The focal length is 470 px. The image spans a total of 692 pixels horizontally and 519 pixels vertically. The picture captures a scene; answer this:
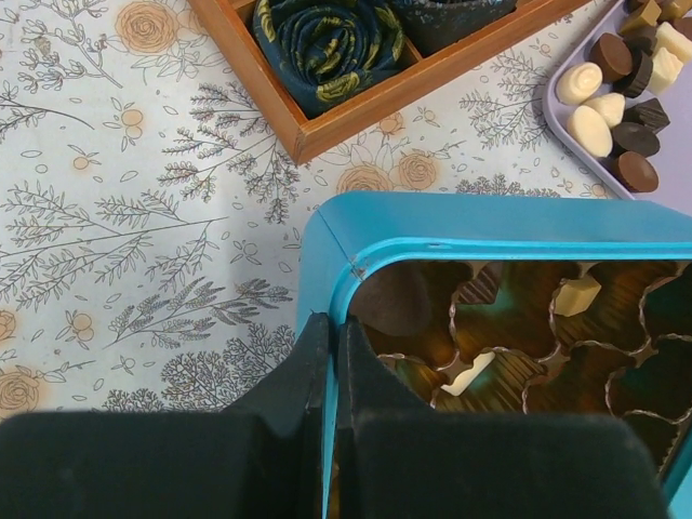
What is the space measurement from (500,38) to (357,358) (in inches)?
11.40

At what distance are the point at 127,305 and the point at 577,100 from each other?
34.0 cm

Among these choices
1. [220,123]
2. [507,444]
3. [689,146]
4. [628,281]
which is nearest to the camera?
[507,444]

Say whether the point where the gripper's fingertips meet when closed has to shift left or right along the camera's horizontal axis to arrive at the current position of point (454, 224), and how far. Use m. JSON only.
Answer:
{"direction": "right", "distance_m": 0.040}

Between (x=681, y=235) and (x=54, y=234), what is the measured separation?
313 millimetres

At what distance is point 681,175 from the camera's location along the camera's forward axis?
1.175 feet

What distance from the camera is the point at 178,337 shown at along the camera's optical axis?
27.4cm

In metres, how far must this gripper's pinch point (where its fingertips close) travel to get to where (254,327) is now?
0.145

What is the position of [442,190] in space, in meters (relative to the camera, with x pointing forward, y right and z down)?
(0.322, 0.067, -0.047)

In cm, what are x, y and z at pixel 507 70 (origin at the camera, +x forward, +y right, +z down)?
(35.0, 12.1, -14.2)

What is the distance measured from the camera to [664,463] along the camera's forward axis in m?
0.218

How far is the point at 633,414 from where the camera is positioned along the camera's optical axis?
217mm

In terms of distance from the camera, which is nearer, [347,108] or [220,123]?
[347,108]

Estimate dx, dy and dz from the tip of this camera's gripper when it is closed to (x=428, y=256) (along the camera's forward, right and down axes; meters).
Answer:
(-0.012, 0.027, -0.021)

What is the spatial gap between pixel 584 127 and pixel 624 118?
4.6 cm

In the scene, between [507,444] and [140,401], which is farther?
[140,401]

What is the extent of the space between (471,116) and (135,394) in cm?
28.8

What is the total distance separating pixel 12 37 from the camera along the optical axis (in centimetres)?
28.8

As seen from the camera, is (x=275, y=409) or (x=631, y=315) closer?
(x=275, y=409)

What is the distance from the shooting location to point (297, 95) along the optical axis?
0.255 m

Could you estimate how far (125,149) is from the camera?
288 mm

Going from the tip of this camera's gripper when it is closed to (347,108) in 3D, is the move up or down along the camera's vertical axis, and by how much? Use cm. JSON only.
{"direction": "up", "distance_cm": 10.6}

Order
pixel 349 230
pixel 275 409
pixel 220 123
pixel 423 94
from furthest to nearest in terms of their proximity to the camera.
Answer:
pixel 423 94 > pixel 220 123 > pixel 349 230 > pixel 275 409

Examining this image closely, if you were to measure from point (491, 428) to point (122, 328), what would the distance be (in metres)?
0.276

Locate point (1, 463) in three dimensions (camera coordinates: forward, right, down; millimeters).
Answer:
(31, -24, 14)

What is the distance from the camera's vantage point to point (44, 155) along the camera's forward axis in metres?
0.279

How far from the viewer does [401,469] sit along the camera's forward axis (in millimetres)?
32
